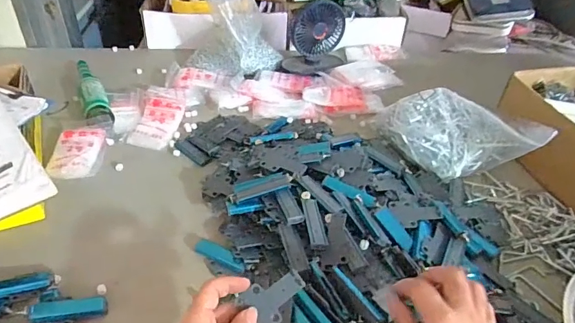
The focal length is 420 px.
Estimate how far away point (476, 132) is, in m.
0.655
